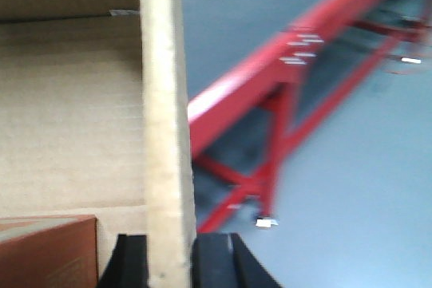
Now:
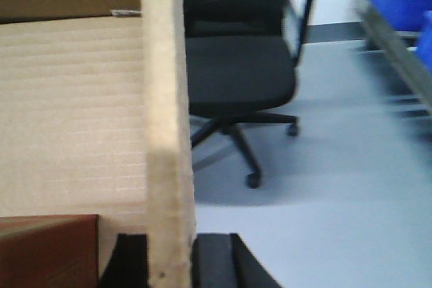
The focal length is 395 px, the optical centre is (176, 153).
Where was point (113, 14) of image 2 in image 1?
[112, 14]
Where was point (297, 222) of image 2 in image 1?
[296, 221]
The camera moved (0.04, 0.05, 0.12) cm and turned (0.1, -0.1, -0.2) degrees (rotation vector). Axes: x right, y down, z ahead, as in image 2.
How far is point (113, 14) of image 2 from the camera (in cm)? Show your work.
In image 1: (112, 14)
Lens distortion: small
Without the rotation = (112, 14) rotated by (-0.1, 0.1, 0.2) degrees = (113, 15)
Parallax in y = 15 - 14 = 1 px, too small to triangulate
Estimated depth ~ 26.9 cm
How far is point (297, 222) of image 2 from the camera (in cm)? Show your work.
In image 1: (296, 221)
Lens distortion: small
Without the rotation = (296, 221) rotated by (-0.1, 0.1, 0.2) degrees = (297, 222)
Parallax in x = 297 - 297 = 0 px, too small to triangulate
Estimated depth ~ 116.3 cm
